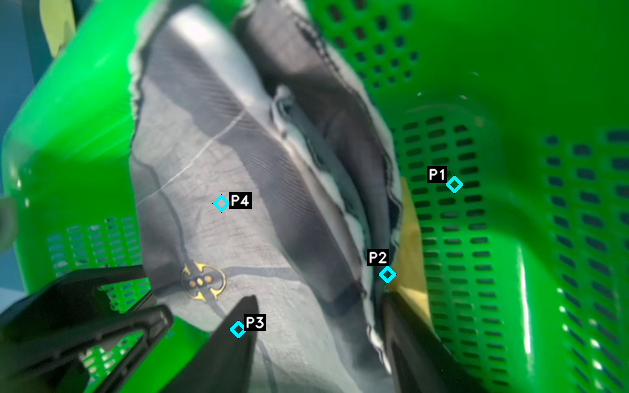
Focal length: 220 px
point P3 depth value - 7.2 cm.
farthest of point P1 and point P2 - Point P1.
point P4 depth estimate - 11.2 cm.
